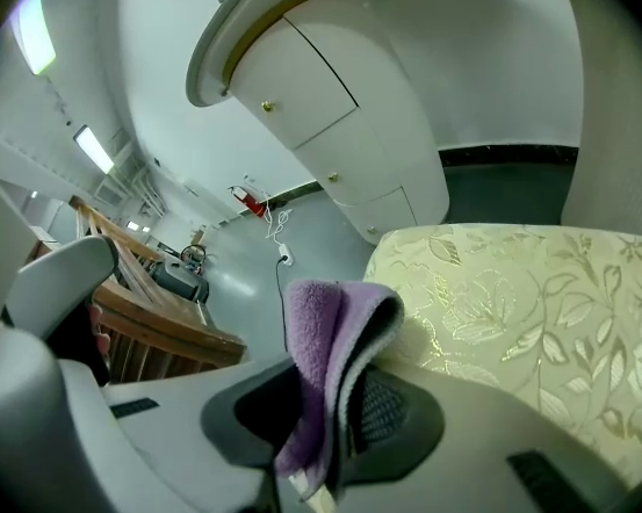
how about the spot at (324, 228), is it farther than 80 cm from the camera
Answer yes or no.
Yes
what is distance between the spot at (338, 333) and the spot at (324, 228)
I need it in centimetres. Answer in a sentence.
The straight-line distance between the spot at (338, 333) and the spot at (324, 228) is 97.0 cm.
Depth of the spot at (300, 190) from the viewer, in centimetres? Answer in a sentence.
The estimated depth of the spot at (300, 190) from the camera is 145.3 cm.
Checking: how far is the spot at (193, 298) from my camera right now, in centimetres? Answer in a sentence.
The estimated depth of the spot at (193, 298) from the camera is 173.1 cm.
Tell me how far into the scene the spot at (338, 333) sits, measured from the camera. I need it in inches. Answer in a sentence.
Along the camera's viewing axis, the spot at (338, 333) is 3.2 in out.
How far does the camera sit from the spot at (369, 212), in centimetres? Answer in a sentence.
The range from the camera to the spot at (369, 212) is 50.2 cm.
